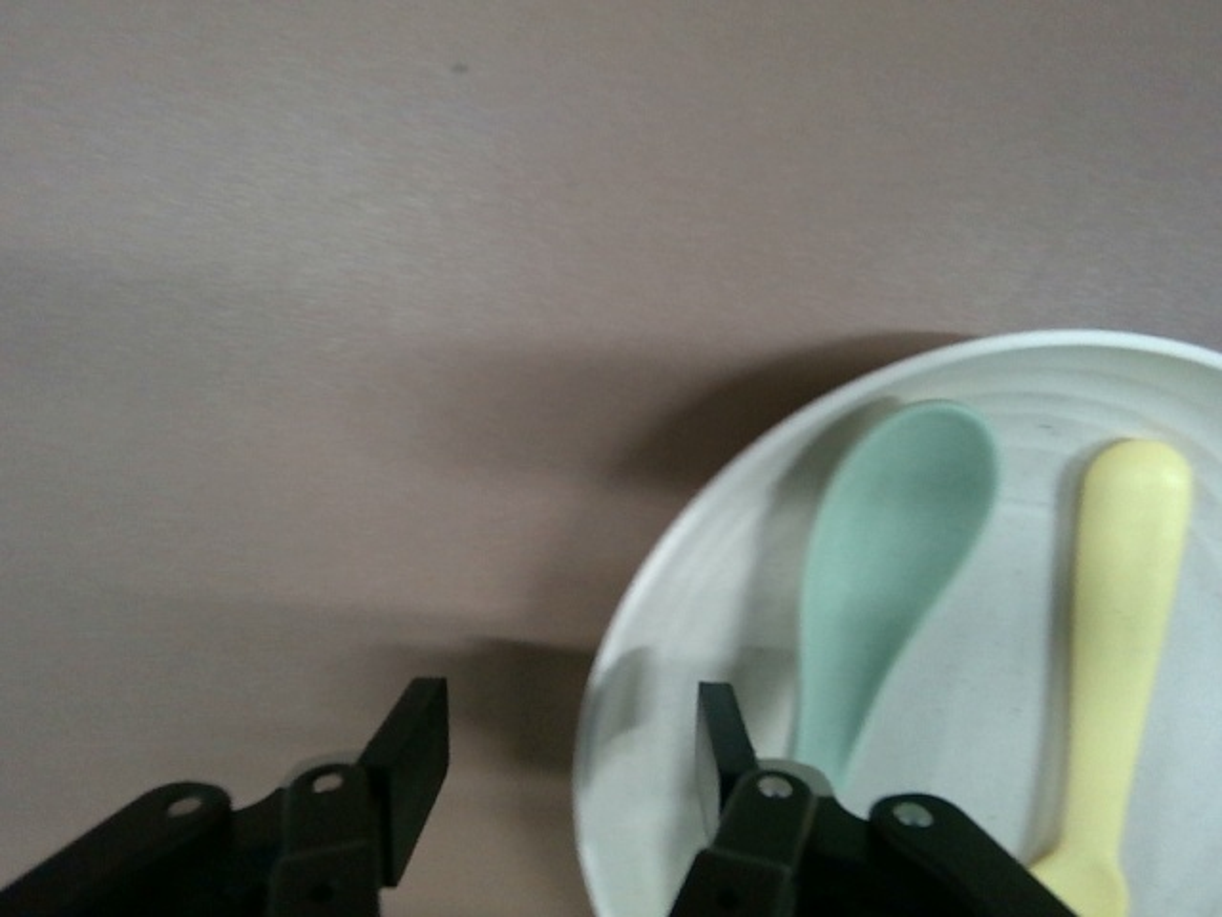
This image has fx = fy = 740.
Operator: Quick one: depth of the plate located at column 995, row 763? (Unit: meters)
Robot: 0.190 meters.
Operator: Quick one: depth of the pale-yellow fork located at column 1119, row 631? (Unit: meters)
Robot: 0.179 meters.
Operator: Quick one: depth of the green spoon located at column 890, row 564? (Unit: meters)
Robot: 0.172 meters.
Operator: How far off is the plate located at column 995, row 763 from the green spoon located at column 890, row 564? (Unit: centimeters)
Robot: 6.6 centimeters.
